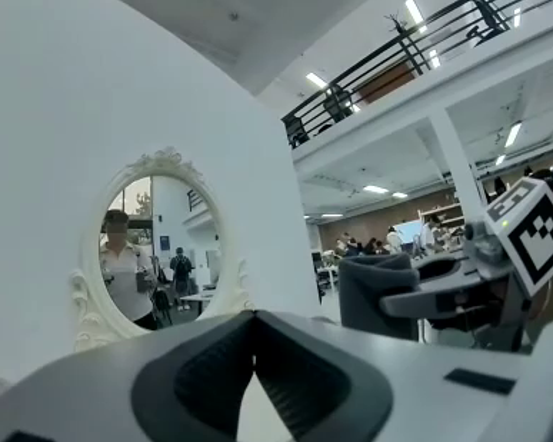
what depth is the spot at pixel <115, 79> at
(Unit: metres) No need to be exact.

0.60m.

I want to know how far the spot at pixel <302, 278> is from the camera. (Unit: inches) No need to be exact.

43in.

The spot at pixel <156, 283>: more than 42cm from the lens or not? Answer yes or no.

yes

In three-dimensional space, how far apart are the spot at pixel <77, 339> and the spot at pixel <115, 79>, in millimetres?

About 933mm.

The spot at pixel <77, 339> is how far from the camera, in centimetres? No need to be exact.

About 41cm from the camera.

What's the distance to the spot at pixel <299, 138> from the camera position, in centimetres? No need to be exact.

Depth: 327cm.

